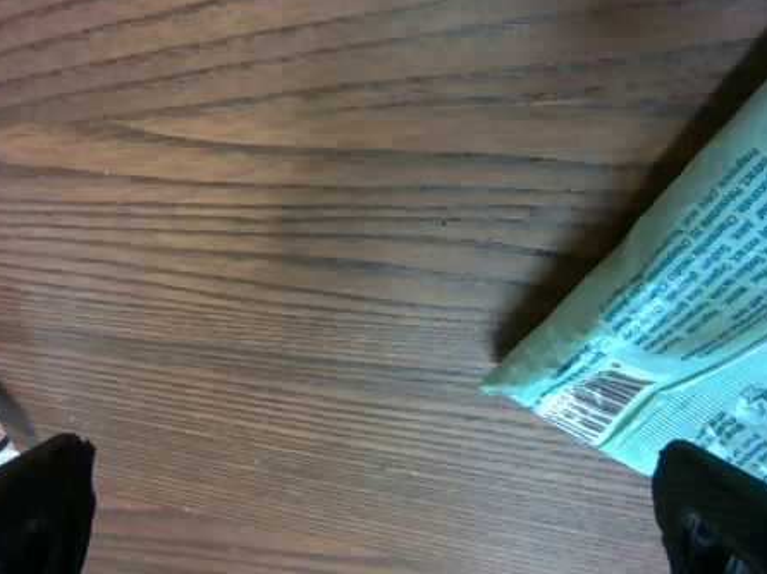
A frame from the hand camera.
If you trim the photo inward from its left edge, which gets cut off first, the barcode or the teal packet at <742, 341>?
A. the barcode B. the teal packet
A
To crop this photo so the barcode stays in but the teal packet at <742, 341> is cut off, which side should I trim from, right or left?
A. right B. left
A
